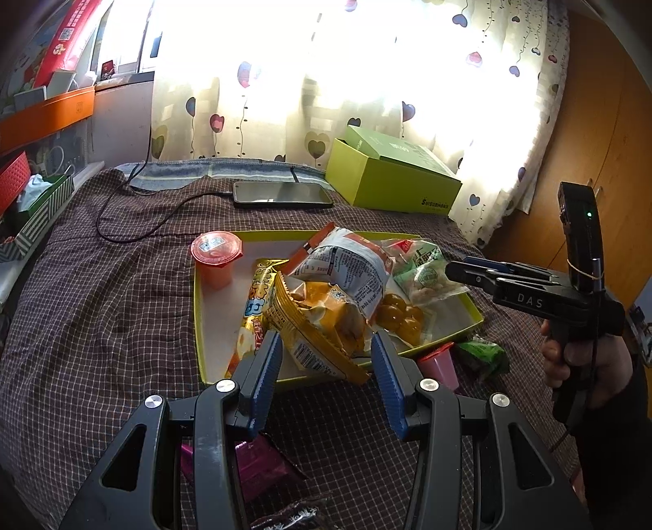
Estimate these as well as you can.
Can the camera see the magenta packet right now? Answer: yes
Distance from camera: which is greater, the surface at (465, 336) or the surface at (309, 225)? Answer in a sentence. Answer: Between the surface at (465, 336) and the surface at (309, 225), the more distant from the lens is the surface at (309, 225).
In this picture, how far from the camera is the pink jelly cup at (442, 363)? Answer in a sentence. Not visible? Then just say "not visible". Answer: From where the picture was taken, the pink jelly cup at (442, 363) is about 7.4 inches away.
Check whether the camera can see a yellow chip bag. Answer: yes
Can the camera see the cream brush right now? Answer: no
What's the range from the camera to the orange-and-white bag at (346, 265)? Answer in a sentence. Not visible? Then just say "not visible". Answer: The camera sees the orange-and-white bag at (346, 265) at a depth of 8.7 inches.
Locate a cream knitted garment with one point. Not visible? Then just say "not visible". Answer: not visible
